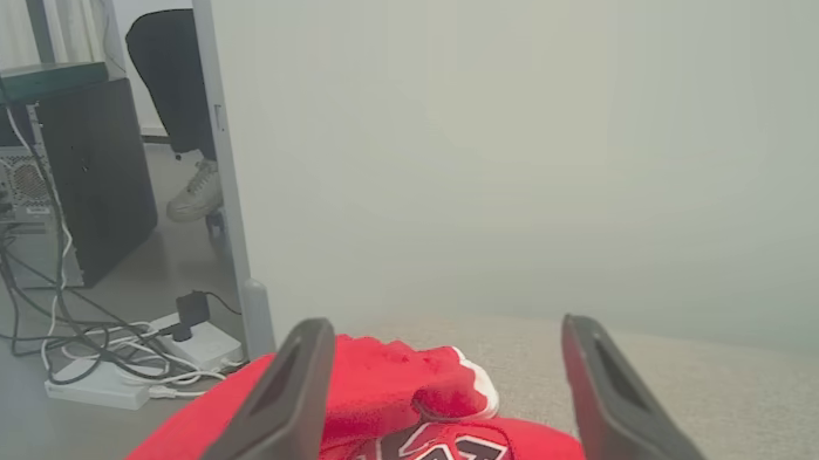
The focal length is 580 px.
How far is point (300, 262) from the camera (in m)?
0.867
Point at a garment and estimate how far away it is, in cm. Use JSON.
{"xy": [162, 32], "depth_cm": 136.1}
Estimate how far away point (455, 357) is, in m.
0.386
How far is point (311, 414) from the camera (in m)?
0.087
